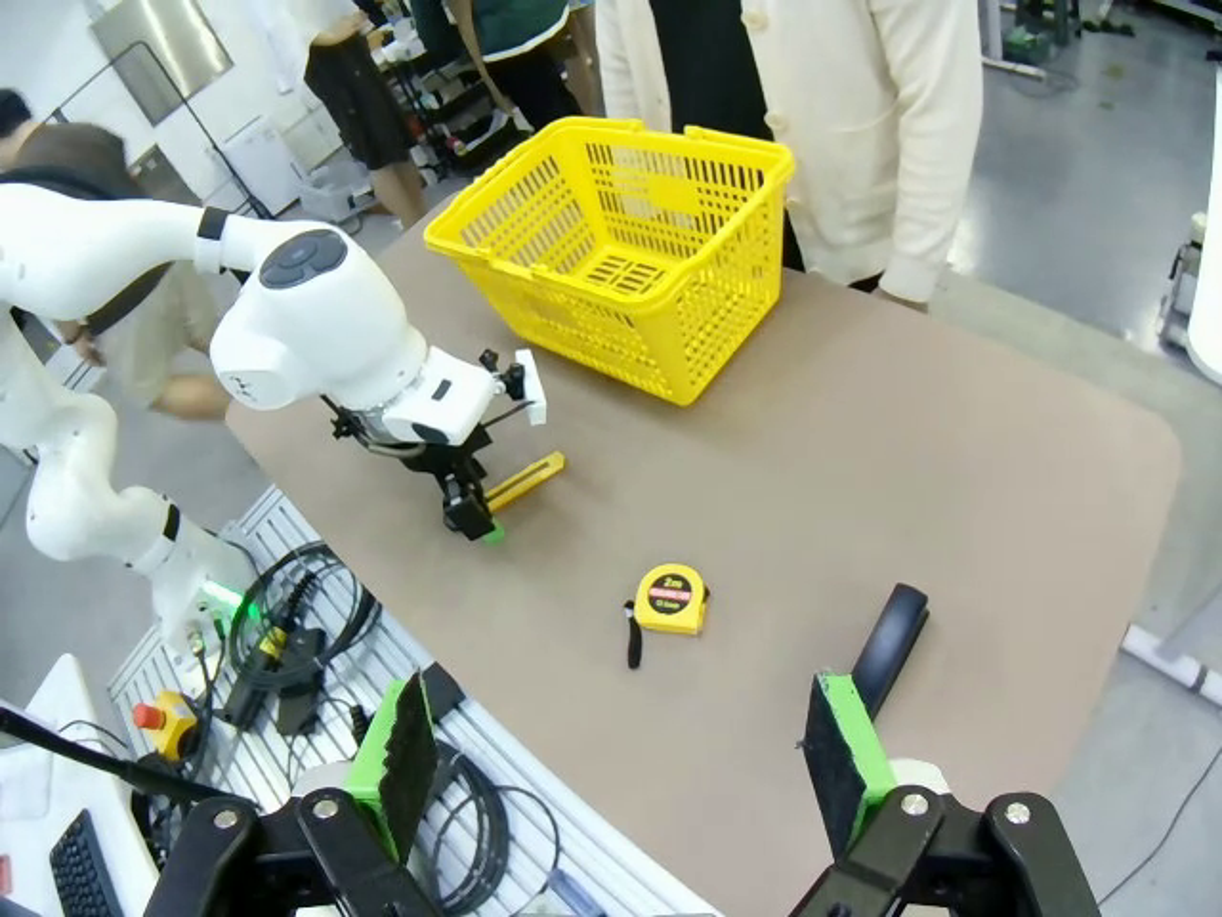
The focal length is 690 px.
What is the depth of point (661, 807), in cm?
50.4
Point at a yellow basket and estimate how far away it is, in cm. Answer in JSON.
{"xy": [621, 243], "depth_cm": 89.1}
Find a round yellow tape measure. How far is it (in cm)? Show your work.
Pixel: (673, 593)
Edge pixels: (631, 625), (704, 585)
Size in pixels = sqrt((704 - 631)**2 + (625 - 585)**2) = 83 px
Physical size ~ 7.4 cm
Depth = focal length * physical size / size in pixels = 690 * 7.4 / 83 = 61.5 cm
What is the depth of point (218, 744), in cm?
83.4
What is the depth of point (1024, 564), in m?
0.515
